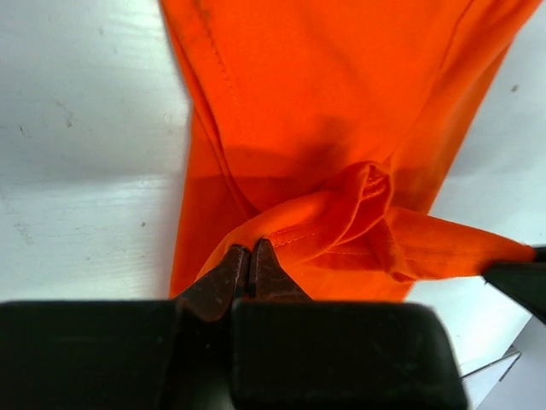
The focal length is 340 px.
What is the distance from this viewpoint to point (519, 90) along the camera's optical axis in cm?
26.6

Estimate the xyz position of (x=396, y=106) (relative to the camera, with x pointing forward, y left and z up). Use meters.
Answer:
(0.209, -0.081, 0.064)

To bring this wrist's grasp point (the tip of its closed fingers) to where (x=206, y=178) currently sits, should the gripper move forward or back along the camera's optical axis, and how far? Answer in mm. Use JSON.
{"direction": "forward", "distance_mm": 35}

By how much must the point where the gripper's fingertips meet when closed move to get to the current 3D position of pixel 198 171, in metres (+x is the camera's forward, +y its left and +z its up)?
(0.031, 0.031, 0.037)

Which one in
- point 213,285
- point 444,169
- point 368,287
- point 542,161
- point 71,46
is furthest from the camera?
point 542,161

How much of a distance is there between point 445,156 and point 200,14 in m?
0.210

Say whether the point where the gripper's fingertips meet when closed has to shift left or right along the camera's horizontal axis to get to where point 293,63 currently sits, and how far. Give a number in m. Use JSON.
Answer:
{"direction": "right", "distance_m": 0.019}

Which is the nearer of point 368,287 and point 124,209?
point 124,209

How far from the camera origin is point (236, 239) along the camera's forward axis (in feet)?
0.486

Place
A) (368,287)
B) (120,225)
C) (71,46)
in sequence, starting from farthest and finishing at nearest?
(368,287) → (120,225) → (71,46)

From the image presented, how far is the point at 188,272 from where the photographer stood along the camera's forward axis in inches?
8.14

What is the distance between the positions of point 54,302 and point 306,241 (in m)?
0.148

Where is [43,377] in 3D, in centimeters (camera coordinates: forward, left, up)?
(3.1, 2.1, -1.6)

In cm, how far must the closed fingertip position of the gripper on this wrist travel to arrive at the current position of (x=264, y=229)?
1.2

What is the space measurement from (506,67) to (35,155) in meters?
0.308

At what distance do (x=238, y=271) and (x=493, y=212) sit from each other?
1.151 ft

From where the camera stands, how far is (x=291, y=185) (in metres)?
0.206

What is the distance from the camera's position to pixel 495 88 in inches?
9.92

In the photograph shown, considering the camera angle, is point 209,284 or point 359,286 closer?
point 209,284

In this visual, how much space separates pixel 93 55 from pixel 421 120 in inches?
7.81

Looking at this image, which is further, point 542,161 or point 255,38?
point 542,161

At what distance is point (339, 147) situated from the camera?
206 mm

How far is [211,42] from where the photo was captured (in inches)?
5.85

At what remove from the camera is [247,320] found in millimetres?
35

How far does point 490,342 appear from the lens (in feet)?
1.913

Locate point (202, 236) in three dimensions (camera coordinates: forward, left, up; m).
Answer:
(0.200, 0.038, -0.017)

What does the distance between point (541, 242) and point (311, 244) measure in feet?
1.472
